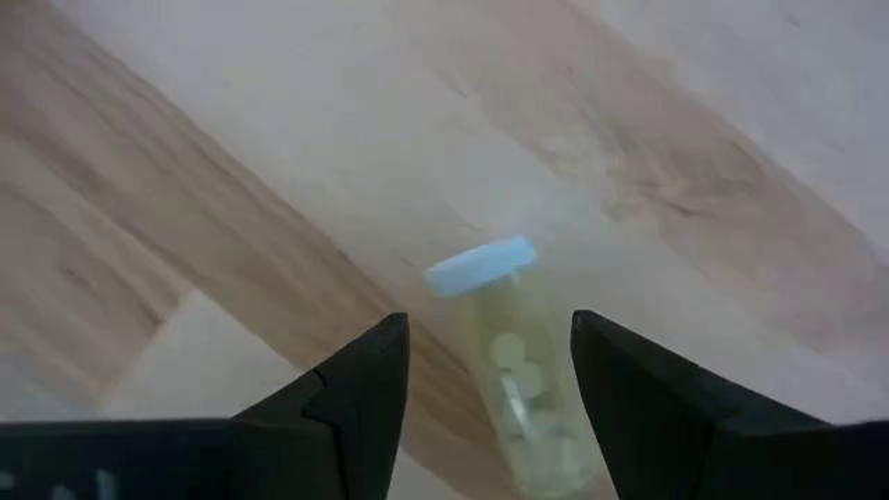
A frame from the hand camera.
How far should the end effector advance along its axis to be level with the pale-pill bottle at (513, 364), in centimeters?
It's 1.3 cm.

